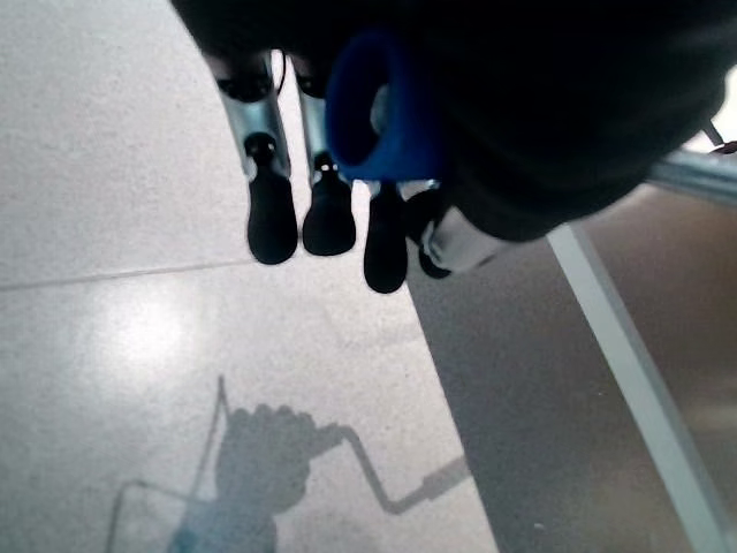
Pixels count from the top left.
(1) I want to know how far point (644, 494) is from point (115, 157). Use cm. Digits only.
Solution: 81.8
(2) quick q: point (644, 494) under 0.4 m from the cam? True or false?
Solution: False.
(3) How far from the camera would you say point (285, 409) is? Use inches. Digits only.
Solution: 14.8
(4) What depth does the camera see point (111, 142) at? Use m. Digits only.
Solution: 0.423
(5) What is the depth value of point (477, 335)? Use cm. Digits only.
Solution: 51.4
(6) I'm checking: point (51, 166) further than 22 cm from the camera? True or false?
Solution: True.
